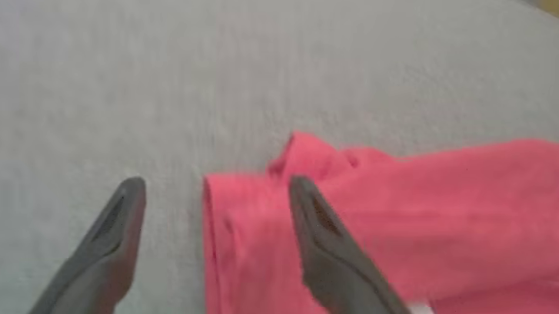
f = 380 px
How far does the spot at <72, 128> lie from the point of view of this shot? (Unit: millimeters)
~140 mm

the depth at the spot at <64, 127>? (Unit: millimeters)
~139 mm

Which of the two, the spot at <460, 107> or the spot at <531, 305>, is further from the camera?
the spot at <460, 107>

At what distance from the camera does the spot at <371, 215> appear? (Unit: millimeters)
~155 mm

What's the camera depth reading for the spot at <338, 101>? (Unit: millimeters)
~210 mm

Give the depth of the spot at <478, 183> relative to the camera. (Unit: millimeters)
~198 mm

